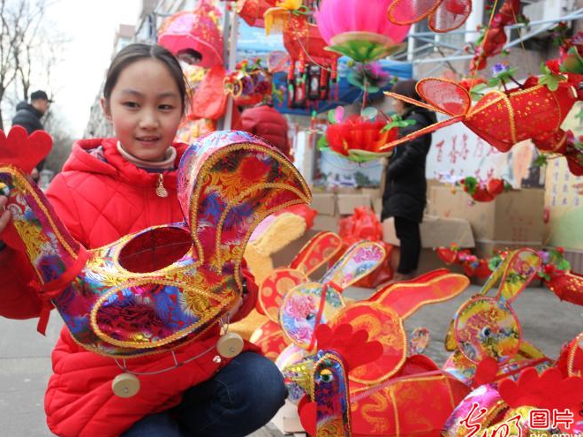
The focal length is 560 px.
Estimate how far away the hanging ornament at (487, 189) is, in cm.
260.7
